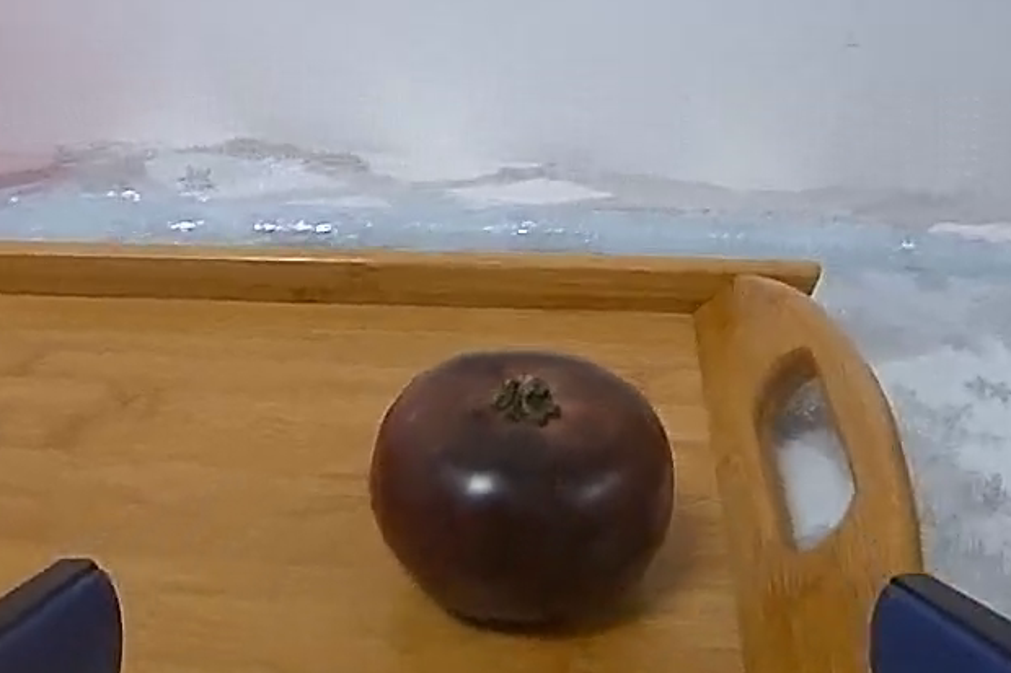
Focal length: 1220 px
Query: Would a person carrying the purple fruit at pixel (x=520, y=489) over to the tray at pixel (x=222, y=546) have to move it toward the right or the left side of the photo?
Result: left
Query: Is a gripper opening of 4 cm wide enough to fit around the purple fruit at pixel (x=520, y=489)?
Result: no
